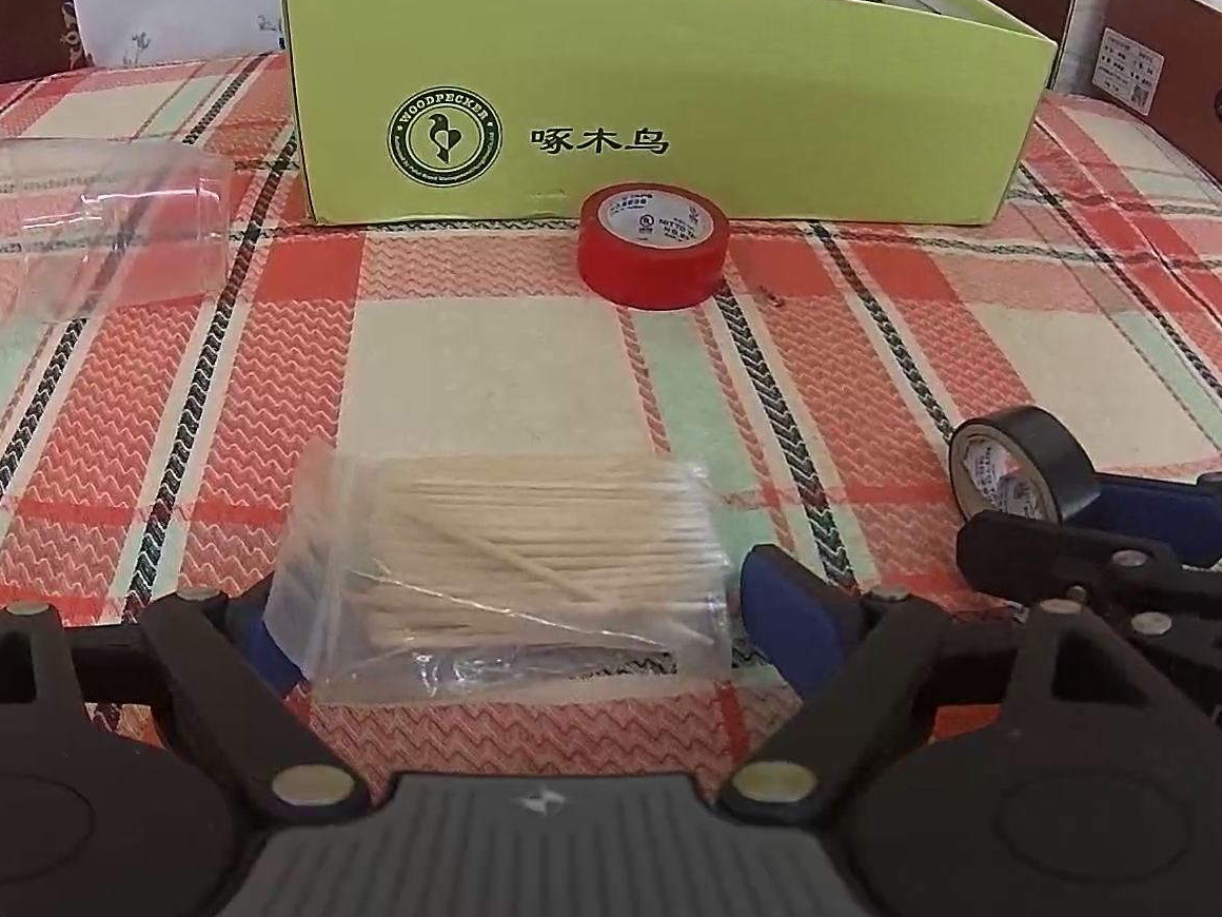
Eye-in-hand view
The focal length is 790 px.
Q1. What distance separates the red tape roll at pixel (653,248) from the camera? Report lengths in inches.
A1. 8.7 in

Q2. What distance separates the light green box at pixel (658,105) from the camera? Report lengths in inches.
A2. 9.4 in

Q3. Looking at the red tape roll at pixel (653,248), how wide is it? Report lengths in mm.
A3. 45 mm

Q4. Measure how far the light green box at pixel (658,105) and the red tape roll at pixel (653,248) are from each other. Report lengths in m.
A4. 0.052 m

